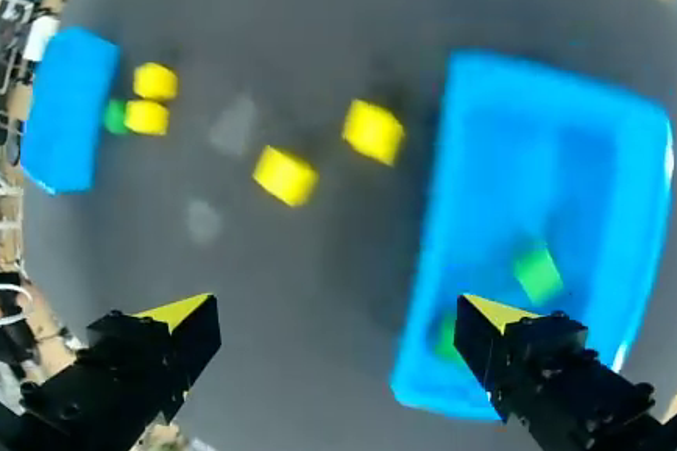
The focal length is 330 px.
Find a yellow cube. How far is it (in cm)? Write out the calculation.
Location: (372, 131)
Edges: (363, 155), (383, 109)
Apparent size = √((383 - 363)² + (155 - 109)²) = 50 px
Actual size ≈ 3.7 cm
Distance = focal length × actual size / apparent size = 330 × 3.7 / 50 = 24.4 cm
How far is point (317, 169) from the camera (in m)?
0.284
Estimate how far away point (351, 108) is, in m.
0.275
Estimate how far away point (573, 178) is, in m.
0.222
